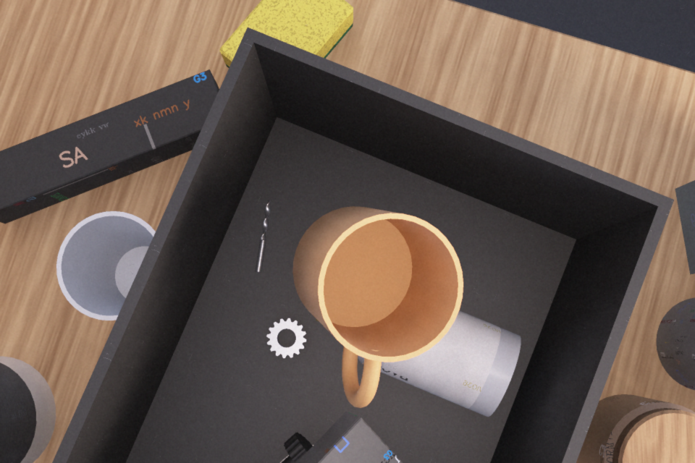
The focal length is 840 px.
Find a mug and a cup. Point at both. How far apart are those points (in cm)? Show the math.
Mug: at (377, 288), depth: about 56.0 cm
Cup: at (102, 262), depth: about 60.4 cm
Gap across the image: about 19.7 cm
Depth gap = 60.4 - 56.0 = 4.4 cm
Straight-line distance = sqrt(gap across the image^2 + depth gap^2) = sqrt(19.7^2 + 4.4^2) = 20.2 cm
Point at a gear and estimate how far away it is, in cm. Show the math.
Pixel: (276, 333)
Edge pixels: (269, 338), (304, 338)
Span in the image = 304 - 269 = 35 px
Actual span: about 2.5 cm
Depth = focal length * actual span / span in the image = 840 * 2.5 / 35 = 60.0 cm
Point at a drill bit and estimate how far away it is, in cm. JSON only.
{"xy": [263, 239], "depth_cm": 63.0}
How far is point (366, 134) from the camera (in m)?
0.582
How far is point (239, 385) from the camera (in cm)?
62.1
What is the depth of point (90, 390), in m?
0.456
